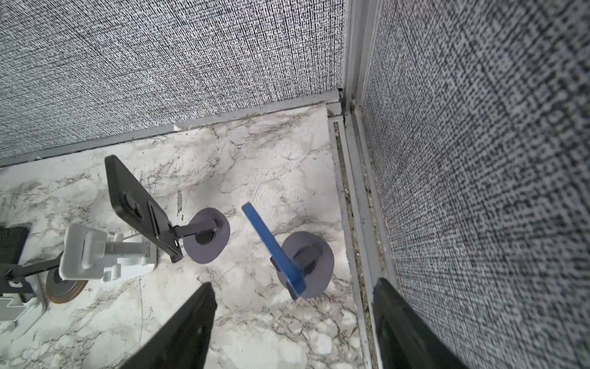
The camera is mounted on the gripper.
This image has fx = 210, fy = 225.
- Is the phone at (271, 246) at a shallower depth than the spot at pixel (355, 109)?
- yes
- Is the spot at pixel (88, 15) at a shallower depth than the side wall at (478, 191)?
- no
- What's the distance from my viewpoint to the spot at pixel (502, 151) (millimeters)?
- 113 millimeters
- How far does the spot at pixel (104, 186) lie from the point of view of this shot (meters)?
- 0.440 meters
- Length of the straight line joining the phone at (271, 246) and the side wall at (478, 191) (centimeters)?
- 13.9 centimeters
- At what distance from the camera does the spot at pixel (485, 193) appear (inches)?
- 5.1 inches
